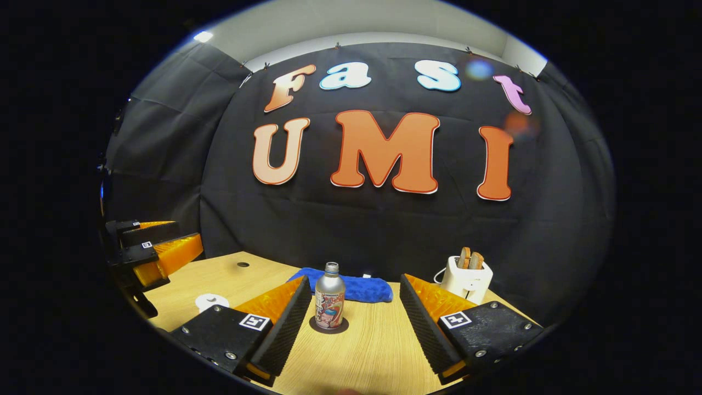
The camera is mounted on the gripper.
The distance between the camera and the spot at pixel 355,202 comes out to 514 mm.
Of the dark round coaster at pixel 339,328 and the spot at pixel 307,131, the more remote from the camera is the spot at pixel 307,131.
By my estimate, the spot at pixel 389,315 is 319 mm from the camera.
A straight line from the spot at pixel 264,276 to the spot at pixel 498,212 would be 754 mm long.
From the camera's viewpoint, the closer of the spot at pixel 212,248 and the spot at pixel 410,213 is the spot at pixel 410,213.
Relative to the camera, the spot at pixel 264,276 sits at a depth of 454 mm.
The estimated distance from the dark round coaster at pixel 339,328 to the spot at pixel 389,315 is 125 mm.
